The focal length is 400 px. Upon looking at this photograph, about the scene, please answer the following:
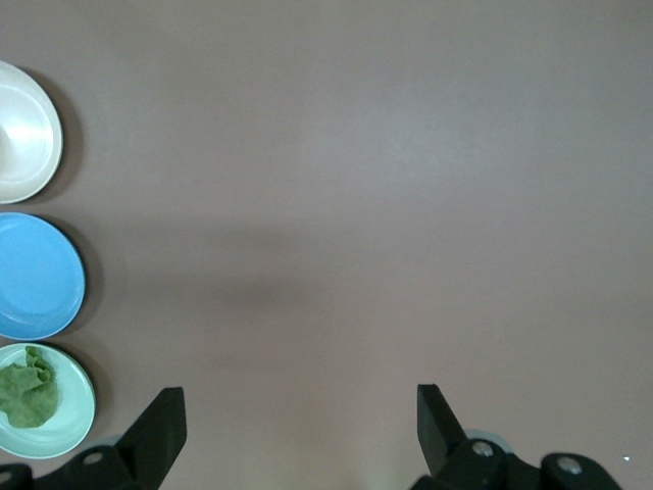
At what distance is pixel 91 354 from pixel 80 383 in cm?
4.6

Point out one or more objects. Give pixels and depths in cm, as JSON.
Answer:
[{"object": "lettuce", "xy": [26, 394], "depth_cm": 62.5}]

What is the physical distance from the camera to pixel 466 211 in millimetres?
589

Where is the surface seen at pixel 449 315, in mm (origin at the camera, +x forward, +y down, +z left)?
(616, 108, -188)

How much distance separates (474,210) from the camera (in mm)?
589

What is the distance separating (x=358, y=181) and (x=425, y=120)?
0.129 meters

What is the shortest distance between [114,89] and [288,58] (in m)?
0.257

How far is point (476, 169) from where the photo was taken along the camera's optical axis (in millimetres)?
579

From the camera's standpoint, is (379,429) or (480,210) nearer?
(480,210)

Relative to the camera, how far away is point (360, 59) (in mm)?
555

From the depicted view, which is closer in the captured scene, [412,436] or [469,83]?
[469,83]

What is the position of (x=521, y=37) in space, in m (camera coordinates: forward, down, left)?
(0.544, -0.291, -0.268)

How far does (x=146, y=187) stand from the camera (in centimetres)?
59.3

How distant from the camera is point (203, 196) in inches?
23.38

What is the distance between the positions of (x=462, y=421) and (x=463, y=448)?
2.006ft

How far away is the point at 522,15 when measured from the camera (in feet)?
1.770

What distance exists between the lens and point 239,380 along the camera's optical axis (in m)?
0.643
